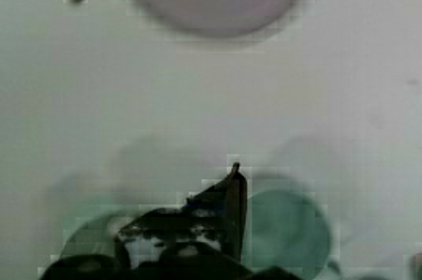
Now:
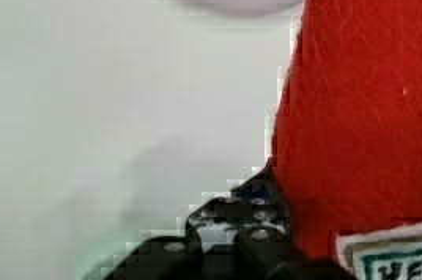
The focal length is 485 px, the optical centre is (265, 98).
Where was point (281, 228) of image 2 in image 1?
on the gripper
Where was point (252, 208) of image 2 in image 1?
on the gripper
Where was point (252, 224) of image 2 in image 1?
on the gripper
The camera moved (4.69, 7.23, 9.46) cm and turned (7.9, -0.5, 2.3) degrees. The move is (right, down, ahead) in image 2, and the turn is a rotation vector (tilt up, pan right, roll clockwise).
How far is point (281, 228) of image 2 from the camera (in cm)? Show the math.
Match in image 1: it moves with the camera, so can't triangulate
Depth ≈ 11.5 cm
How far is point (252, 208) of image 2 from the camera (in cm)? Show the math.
Match in image 1: it moves with the camera, so can't triangulate
Depth ≈ 12.6 cm
